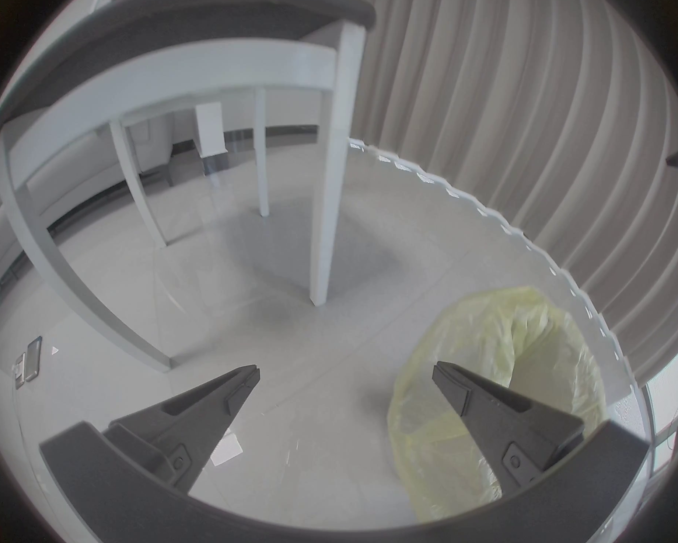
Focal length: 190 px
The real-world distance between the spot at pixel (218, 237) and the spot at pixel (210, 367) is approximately 37 centimetres.
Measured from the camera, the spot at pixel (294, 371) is 31 centimetres away.
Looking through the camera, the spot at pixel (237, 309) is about 37 centimetres away.
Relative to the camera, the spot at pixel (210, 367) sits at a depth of 28 centimetres.
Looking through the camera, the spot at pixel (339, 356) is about 34 centimetres away.
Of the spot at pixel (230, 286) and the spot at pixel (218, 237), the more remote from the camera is the spot at pixel (218, 237).
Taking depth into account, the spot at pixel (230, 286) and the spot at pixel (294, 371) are 24 centimetres apart.
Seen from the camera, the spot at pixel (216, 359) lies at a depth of 29 centimetres.
